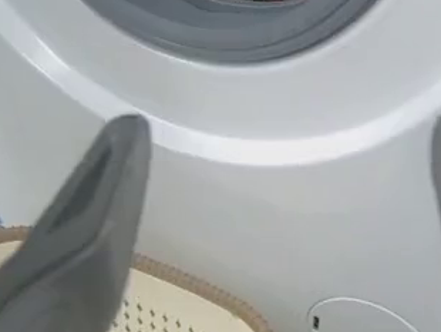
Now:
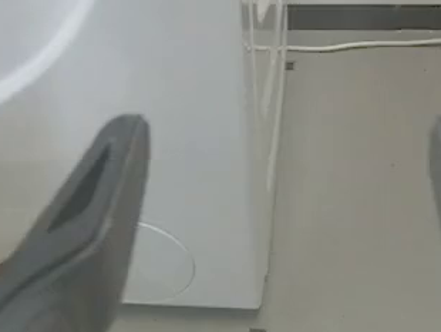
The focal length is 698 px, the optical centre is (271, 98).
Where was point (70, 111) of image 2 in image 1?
[373, 192]
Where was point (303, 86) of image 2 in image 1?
out of view
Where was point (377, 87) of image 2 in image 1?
out of view
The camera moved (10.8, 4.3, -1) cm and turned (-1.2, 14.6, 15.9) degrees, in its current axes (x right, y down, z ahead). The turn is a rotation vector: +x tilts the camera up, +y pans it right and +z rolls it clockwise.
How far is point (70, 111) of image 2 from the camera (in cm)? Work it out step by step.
In image 1: (373, 192)
Lens distortion: small
Corrected for the turn = (373, 192) rotated by (1.2, -14.6, -15.9) degrees = (216, 170)
Shift in x = 216 - 70 = 146 px
Pixels from centre = 216 - 271 = -55 px
Depth = (focal length · move right - pixels from centre · move ahead) / shift = (698 · 10.8 - (-55) · (-1)) / 146 = (7538.4 - 55) / 146 = 7483.4 / 146 = 51.3 cm
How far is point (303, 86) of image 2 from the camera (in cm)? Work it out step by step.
In image 1: out of view, so can't triangulate
Estimated depth ≈ 97.8 cm
